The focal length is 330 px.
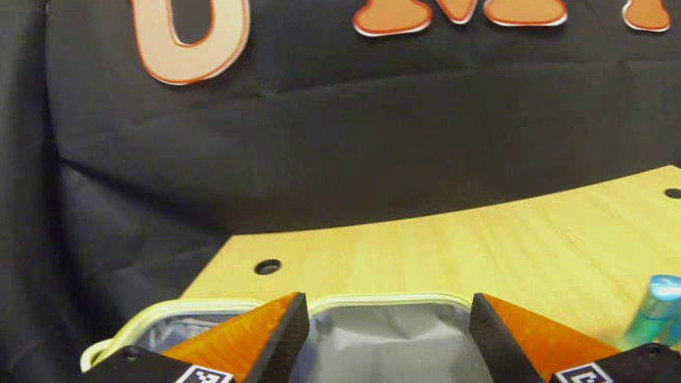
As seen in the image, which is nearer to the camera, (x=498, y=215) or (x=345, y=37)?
(x=345, y=37)

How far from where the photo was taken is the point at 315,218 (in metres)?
0.676

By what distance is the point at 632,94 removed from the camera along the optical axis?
439 mm

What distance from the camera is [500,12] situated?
0.404m

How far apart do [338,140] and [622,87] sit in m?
0.590

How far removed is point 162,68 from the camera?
51.0 cm

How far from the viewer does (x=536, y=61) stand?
0.444 metres

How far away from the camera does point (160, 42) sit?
48.4 centimetres

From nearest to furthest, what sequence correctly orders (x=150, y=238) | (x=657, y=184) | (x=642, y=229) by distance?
(x=642, y=229) → (x=657, y=184) → (x=150, y=238)

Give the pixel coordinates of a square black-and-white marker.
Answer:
[203,381]

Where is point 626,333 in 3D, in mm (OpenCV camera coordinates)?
(304, 199, 224)

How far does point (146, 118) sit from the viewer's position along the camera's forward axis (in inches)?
22.33

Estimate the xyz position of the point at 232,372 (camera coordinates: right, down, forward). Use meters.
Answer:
(-0.035, 0.064, 0.083)

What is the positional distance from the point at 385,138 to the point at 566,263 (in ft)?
1.260

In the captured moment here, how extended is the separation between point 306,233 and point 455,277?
0.345m

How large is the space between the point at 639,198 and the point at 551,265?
310 mm

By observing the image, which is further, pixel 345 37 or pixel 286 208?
pixel 286 208

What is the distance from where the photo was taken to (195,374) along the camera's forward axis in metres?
0.075
